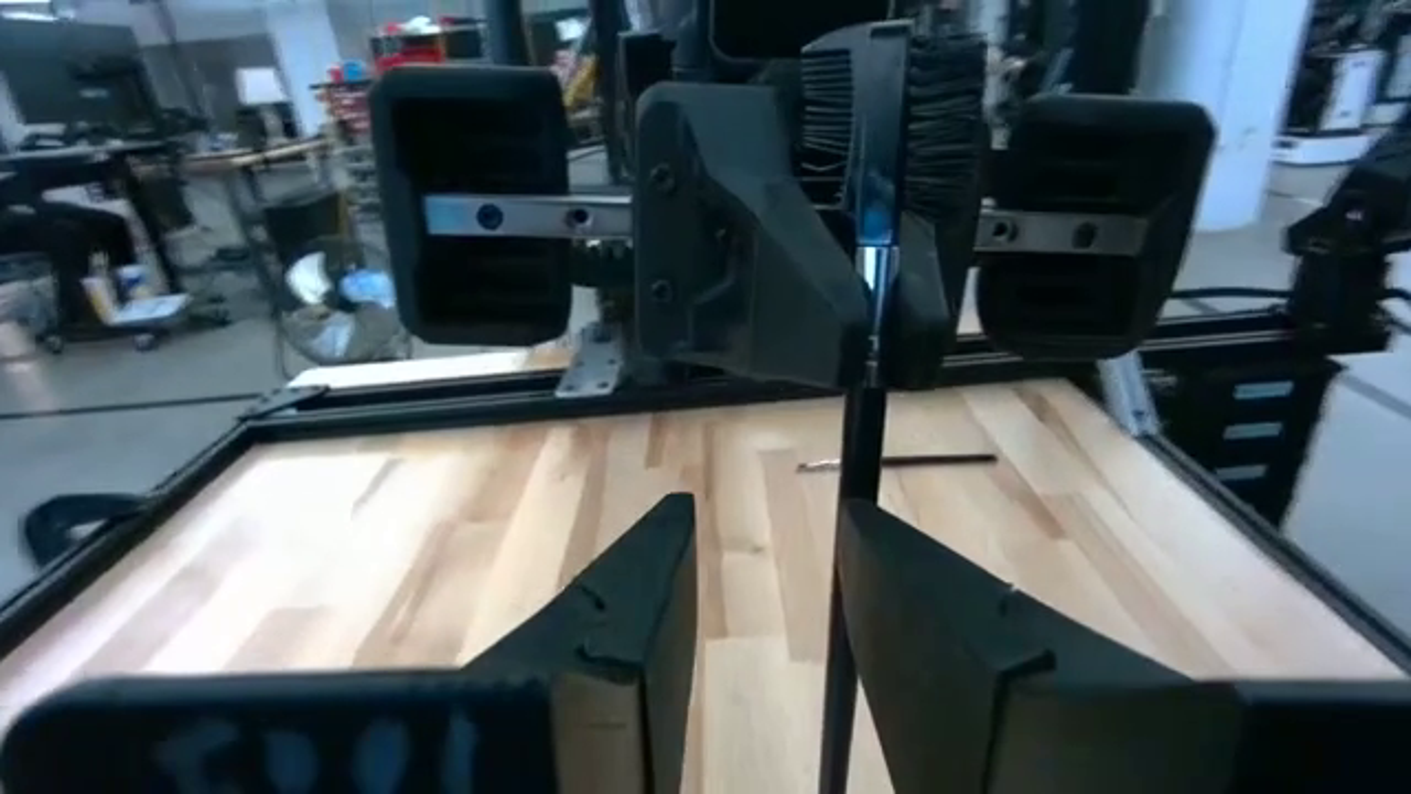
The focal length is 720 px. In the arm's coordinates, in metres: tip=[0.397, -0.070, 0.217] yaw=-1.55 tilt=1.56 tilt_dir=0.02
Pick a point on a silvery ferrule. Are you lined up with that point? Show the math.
Silvery ferrule: pixel (874, 267)
Spot straight below the gripper: below the picture
Gap right in the picture: about 0.017 m
Gap up in the picture: about 0.017 m
Picture right, in the arm's axes = (cos(yaw), sin(yaw)) = (cos(-1.55), sin(-1.55)) = (0.021, -1.000)
Picture up, in the arm's axes = (-sin(yaw), cos(yaw)) = (1.000, 0.021)
Move = gap right * picture right + gap up * picture up = 0.017 * (0.021, -1.000) + 0.017 * (1.000, 0.021) = (0.017, -0.017) m
Target = tip + move = (0.397, -0.070) + (0.017, -0.017) = (0.414, -0.087) m
Distance to move = sqrt(0.017^2 + (-0.017)^2) = 0.024 m
Lined up (within 0.02 m)? 0.024 >= 0.02, so no
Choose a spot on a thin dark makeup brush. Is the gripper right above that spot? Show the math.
Thin dark makeup brush: pixel (940, 459)
Spot straight below the gripper: below the picture
Gap right in the picture: about 0.146 m
Gap up in the picture: about 0.375 m
Picture right, in the arm's axes = (cos(yaw), sin(yaw)) = (cos(-1.55), sin(-1.55)) = (0.021, -1.000)
Picture up, in the arm's axes = (-sin(yaw), cos(yaw)) = (1.000, 0.021)
Move = gap right * picture right + gap up * picture up = 0.146 * (0.021, -1.000) + 0.375 * (1.000, 0.021) = (0.378, -0.138) m
Target = tip + move = (0.397, -0.070) + (0.378, -0.138) = (0.775, -0.208) m
Distance to move = sqrt(0.378^2 + (-0.138)^2) = 0.402 m
Lined up (within 0.02 m)? 0.402 >= 0.02, so no
